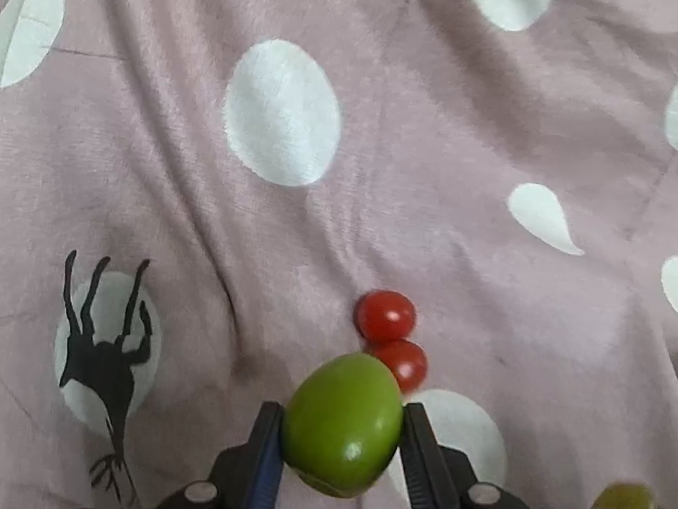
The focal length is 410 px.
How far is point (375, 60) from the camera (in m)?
0.20
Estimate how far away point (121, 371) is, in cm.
15.1
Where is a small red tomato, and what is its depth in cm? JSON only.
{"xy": [385, 313], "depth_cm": 20.9}
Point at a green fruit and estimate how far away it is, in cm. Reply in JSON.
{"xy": [344, 417], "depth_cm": 10.1}
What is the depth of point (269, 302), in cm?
20.6
